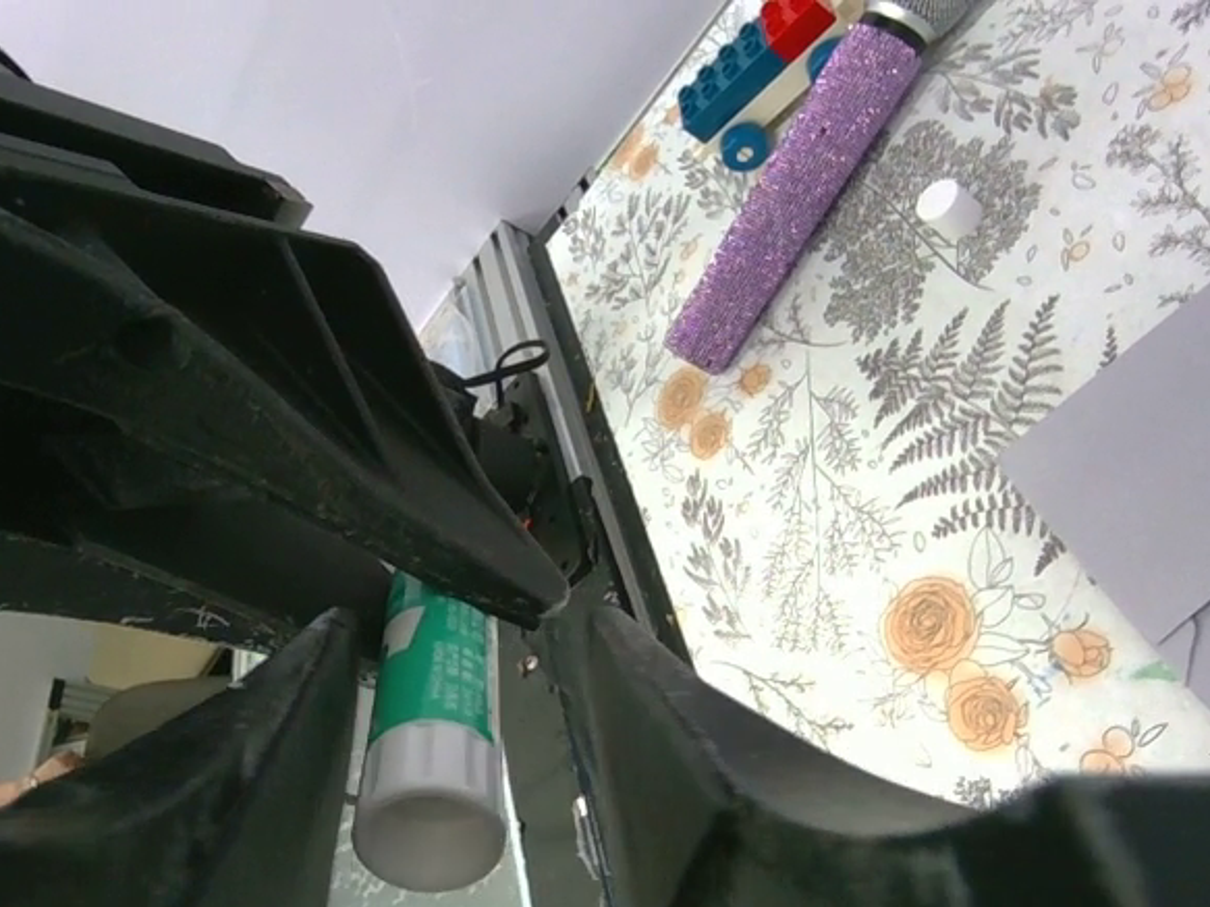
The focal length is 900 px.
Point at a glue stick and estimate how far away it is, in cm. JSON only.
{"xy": [426, 831], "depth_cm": 11.3}
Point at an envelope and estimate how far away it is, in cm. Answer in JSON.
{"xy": [1179, 472], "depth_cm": 29.7}
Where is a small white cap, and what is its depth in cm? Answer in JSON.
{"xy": [947, 202], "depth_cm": 39.0}
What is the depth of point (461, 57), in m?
0.715
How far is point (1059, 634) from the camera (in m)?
0.315
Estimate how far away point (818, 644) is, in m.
0.397
